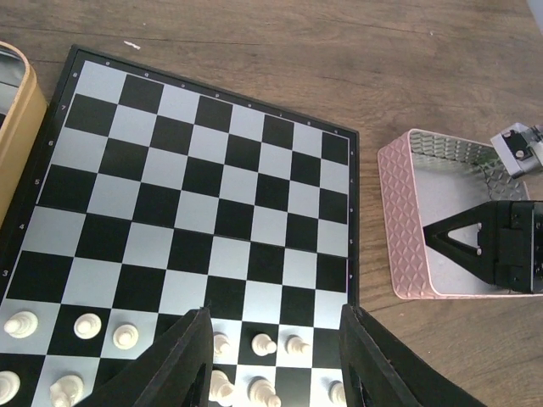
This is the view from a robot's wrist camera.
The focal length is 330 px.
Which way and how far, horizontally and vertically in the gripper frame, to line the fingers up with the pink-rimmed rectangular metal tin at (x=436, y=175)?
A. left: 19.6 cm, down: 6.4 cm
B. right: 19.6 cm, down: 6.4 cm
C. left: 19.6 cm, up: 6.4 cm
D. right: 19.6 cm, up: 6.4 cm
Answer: B
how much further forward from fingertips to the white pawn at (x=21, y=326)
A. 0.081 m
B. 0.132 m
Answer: A
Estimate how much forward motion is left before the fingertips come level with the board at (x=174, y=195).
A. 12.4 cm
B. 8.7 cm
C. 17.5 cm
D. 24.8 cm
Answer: C
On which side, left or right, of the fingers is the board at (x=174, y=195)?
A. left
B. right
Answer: A
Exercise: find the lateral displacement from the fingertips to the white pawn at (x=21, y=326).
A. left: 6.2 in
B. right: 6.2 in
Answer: A
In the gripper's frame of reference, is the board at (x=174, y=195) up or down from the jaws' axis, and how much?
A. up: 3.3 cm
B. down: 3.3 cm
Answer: B
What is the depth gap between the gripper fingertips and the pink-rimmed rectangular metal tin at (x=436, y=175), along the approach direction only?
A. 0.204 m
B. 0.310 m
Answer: B
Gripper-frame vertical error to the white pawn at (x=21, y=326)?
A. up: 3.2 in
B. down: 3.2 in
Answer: B
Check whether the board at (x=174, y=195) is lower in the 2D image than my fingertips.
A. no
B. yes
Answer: A
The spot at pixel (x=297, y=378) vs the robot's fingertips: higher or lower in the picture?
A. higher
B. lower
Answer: B
